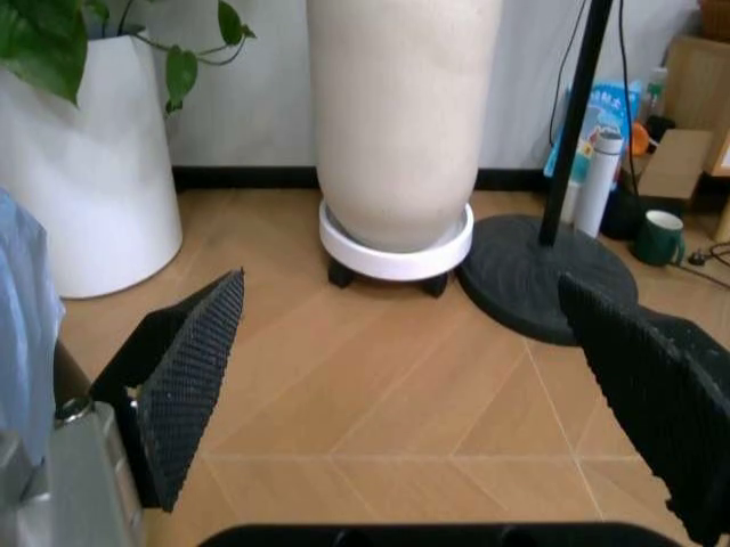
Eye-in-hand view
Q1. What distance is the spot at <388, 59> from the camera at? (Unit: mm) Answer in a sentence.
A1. From the lens, the spot at <388, 59> is about 652 millimetres away.

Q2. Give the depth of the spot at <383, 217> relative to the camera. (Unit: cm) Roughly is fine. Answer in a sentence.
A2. The depth of the spot at <383, 217> is 78 centimetres.

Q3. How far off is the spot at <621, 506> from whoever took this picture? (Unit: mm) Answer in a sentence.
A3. The distance from the camera to the spot at <621, 506> is 560 millimetres.

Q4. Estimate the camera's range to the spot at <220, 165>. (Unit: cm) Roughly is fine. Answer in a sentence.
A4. The spot at <220, 165> is at a depth of 130 centimetres.

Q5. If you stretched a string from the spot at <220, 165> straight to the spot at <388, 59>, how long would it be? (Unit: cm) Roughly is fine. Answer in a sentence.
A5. The distance separating the spot at <220, 165> and the spot at <388, 59> is roughly 85 centimetres.

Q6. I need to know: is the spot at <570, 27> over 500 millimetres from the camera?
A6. yes

